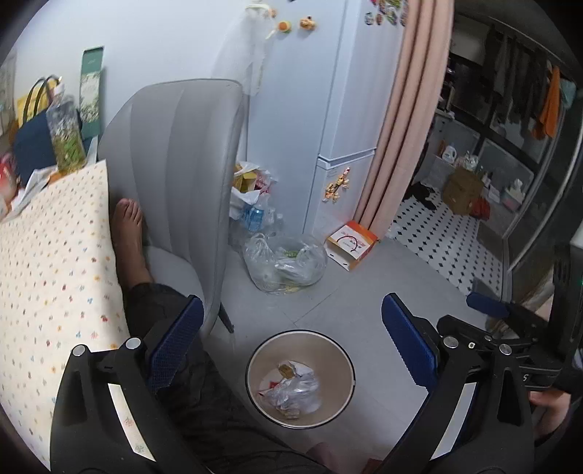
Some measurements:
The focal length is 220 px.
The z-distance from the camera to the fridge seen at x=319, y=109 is 74.5 centimetres.
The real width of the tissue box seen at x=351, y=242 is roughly 21.7 centimetres.
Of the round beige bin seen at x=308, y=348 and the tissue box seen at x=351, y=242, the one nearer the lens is the round beige bin.
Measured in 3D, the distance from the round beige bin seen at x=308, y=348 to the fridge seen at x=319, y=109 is 79.6 centimetres.
